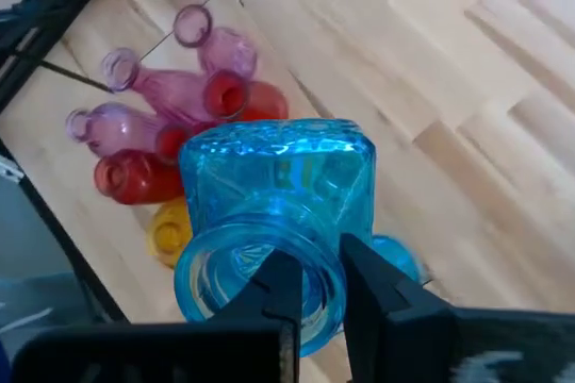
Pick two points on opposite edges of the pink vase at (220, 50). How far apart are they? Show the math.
Actual span ≈ 9.6 cm
Edges: (175, 18), (253, 74)
Span in pixels = √((253 - 175)² + (74 - 18)²) = 96 px
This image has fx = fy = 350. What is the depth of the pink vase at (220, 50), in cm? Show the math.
Depth = focal length · actual span / span in pixels = 350 · 9.6 / 96 = 35.0 cm
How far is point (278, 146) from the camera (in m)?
0.106
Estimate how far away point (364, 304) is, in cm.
7.4
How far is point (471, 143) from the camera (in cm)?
38.2
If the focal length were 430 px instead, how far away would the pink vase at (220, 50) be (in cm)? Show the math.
Depth = focal length · actual span / span in pixels = 430 · 9.6 / 96 = 43.0 cm
